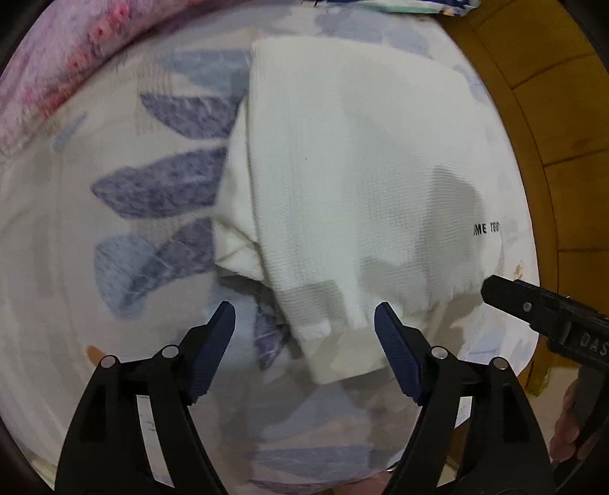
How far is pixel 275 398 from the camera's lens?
190 mm

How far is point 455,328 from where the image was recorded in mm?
218

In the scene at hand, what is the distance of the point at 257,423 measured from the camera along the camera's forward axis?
187 millimetres

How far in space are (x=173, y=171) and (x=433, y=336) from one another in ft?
0.97

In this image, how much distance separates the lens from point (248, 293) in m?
0.18

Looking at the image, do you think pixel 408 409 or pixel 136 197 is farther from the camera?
pixel 408 409

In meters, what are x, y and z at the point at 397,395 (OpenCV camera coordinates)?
(0.107, 0.165, 0.212)

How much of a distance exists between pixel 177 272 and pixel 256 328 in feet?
0.27

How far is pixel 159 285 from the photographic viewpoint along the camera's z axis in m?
0.17

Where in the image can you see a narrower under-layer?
[238, 229]

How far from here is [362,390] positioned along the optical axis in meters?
0.20

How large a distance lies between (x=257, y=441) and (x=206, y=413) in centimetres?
6.5

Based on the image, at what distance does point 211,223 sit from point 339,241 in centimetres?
10.1

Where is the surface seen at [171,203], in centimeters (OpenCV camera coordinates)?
(-10.9, -3.7, 17.0)

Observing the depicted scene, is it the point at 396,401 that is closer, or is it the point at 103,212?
the point at 103,212

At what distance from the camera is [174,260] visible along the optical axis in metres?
0.17

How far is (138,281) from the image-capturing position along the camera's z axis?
0.17 m
